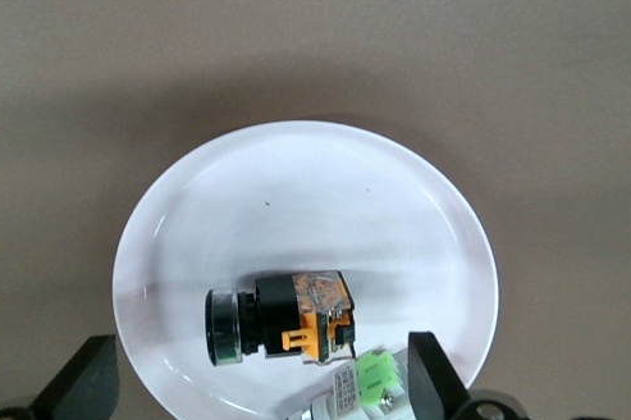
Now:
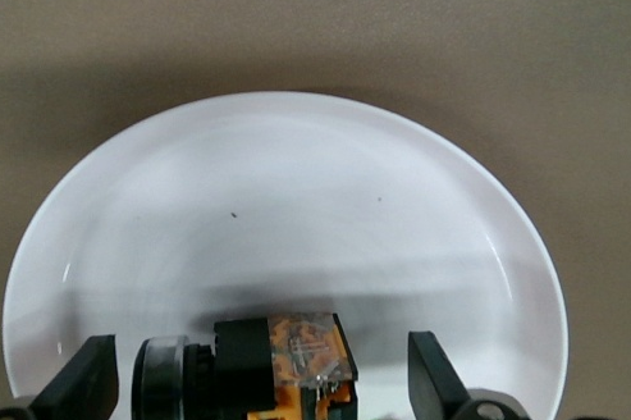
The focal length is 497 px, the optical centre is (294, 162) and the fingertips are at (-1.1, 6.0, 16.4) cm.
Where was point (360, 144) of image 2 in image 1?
[353, 153]
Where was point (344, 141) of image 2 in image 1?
[343, 151]
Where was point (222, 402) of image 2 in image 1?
[265, 324]
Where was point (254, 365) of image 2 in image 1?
[285, 302]
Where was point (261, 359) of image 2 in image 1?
[289, 298]
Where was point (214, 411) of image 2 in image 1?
[260, 333]
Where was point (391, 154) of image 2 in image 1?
[375, 159]
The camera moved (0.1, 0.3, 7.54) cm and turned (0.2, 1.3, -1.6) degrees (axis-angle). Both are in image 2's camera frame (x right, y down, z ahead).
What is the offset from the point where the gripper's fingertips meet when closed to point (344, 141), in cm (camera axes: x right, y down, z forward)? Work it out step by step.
Same point in image 1: (343, 151)
Lens distortion: small, but the shift is too small to rely on once the turn is undone
Estimated depth ≈ 15.6 cm
Right of the camera = (x − centre x) × depth ÷ focal length = (344 − 294) × 15.6 ÷ 497 = 1.6 cm
Down from the camera = (y − centre y) × depth ÷ focal length = (141 − 162) × 15.6 ÷ 497 = -0.7 cm
Offset = (right, down, depth) − fingertips = (1.6, -0.7, 15.6) − (-1.1, 6.0, 16.4) = (2.7, -6.7, -0.8) cm
Between the fingers? no
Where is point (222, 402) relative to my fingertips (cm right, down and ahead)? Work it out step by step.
Same point in image 1: (265, 324)
Lens distortion: small
Corrected for the turn = (265, 324) rotated by (-0.2, -1.3, 1.6) degrees = (249, 325)
Disparity in y = 325 − 402 = -77 px
Pixels from centre = 325 − 162 = 163 px
Depth = (focal length × move down − pixels from centre × move ahead) ÷ disparity = (497 × 0.3 − 163 × 7.54) ÷ (-77) = (149.1 − 1229.02) ÷ (-77) = -1079.92 ÷ (-77) = 14.0 cm
Right of the camera = (x − centre x) × depth ÷ focal length = (222 − 294) × 14.0 ÷ 497 = -2.0 cm
Down from the camera = (y − centre y) × depth ÷ focal length = (402 − 162) × 14.0 ÷ 497 = 6.8 cm
Offset = (right, down, depth) − fingertips = (-2.0, 6.8, 14.0) − (-1.1, 6.0, 16.4) = (-0.9, 0.8, -2.4) cm
Between the fingers? yes
